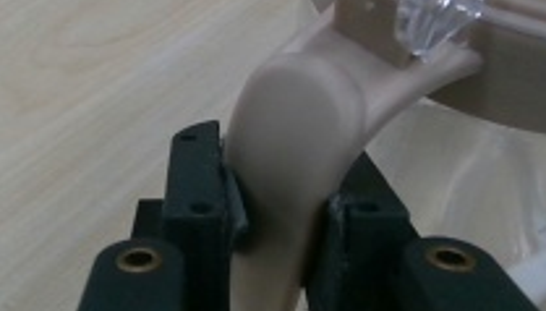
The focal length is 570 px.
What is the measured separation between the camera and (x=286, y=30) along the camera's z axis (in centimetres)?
21.7

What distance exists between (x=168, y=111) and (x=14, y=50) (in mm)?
67

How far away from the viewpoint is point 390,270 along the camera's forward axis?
0.075m

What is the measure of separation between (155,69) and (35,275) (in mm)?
84

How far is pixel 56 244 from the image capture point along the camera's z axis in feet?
0.509

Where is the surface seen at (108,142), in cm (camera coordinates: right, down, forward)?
(-5.3, -0.4, 17.9)

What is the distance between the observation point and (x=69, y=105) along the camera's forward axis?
187 mm

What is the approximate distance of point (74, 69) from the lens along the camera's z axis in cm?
19.7

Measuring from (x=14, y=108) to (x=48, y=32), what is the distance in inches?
1.56

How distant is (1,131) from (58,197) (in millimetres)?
35

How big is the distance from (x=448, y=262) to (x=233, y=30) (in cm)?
16.0

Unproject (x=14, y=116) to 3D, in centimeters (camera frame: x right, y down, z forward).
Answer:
(-8.7, -1.3, 18.2)

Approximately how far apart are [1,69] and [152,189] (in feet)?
0.258

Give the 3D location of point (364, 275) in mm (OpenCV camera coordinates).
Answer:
(11, 15, 74)

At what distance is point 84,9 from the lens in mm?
218

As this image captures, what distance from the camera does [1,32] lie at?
20.7 centimetres

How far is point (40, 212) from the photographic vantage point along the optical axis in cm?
16.1

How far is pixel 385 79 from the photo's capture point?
0.206ft
